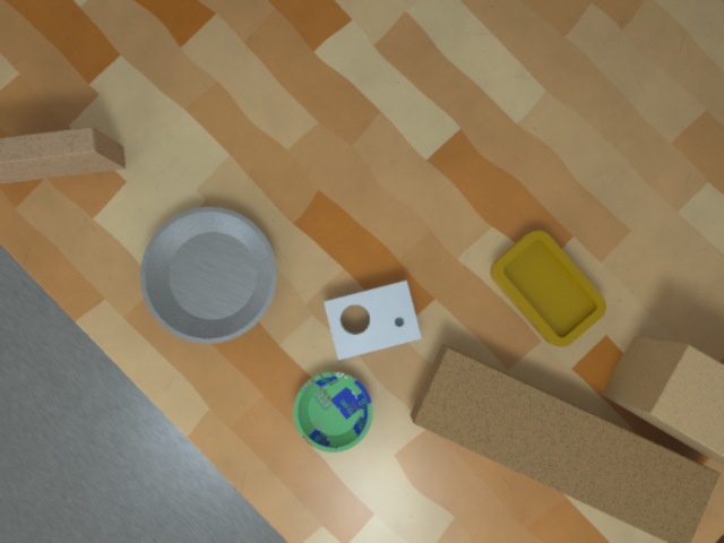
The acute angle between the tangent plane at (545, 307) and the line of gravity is 90 deg.
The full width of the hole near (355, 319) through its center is 24mm.
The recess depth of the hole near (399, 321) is 10mm.
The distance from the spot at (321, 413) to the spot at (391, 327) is 91mm.
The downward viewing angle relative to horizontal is 87 deg.
